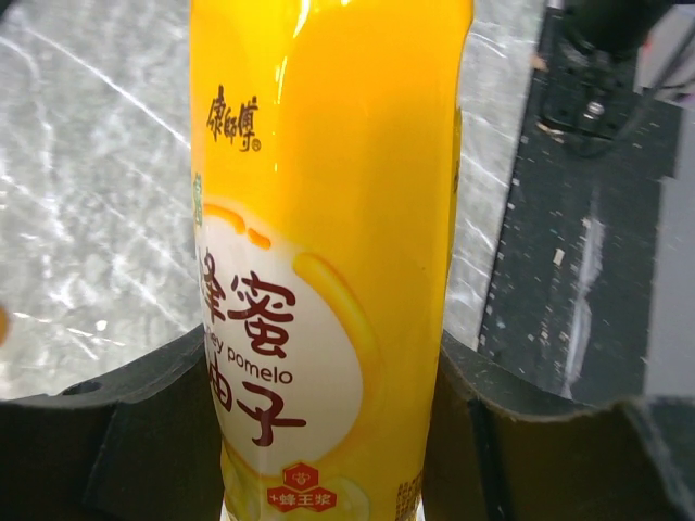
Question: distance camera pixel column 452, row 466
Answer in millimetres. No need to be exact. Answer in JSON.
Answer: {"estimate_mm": 80}

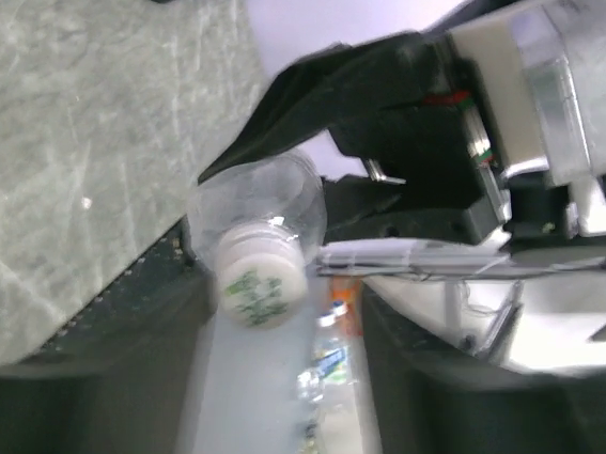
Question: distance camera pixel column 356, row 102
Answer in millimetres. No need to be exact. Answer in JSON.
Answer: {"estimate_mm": 161}

